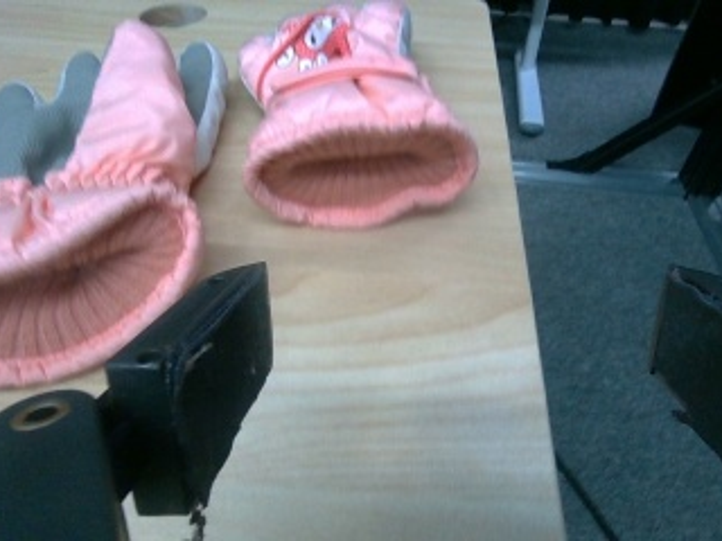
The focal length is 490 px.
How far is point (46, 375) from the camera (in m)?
0.161
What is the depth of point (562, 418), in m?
0.808
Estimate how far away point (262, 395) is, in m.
0.167
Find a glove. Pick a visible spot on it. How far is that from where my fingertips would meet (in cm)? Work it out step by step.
Where the fingertips would meet: at (450, 298), depth ≈ 11.2 cm
Glove: at (362, 145), depth ≈ 19.8 cm
Ahead = object depth − fingertip depth = 19.8 − 11.2 = 8.6 cm
Right of the fingertips ≈ -2.9 cm
Down from the fingertips ≈ -5.7 cm
Distance = √(ahead² + right² + down²) = √(8.6² + (-2.9)² + (-5.7)²) = 10.7 cm
